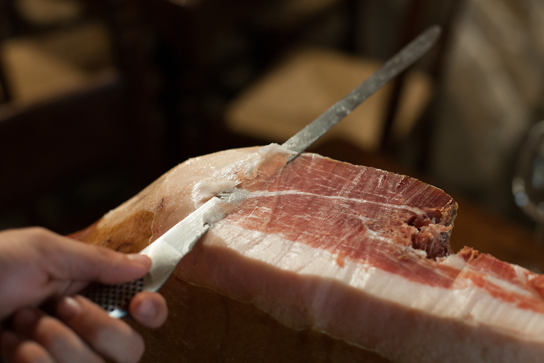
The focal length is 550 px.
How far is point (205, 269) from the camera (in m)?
0.388
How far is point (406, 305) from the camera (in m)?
0.351
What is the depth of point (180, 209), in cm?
40.4
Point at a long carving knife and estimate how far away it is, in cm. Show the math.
Pixel: (210, 210)
Opposite edges: (102, 306), (439, 28)
Apparent span = sqrt((439 - 102)^2 + (306 - 28)^2) = 437 px
Physical span: about 31.0 cm
Depth = focal length * physical span / apparent span = 550 * 31.0 / 437 = 39.0 cm
